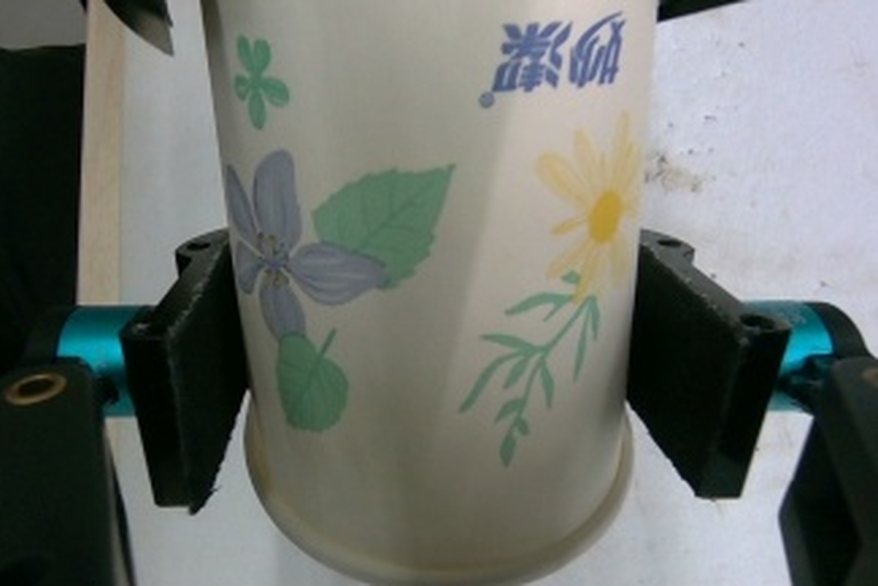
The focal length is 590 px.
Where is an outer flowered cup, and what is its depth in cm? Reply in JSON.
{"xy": [430, 101], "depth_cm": 6.4}
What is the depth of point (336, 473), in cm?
8.4
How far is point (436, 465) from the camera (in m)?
0.079
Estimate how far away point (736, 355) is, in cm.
7.4
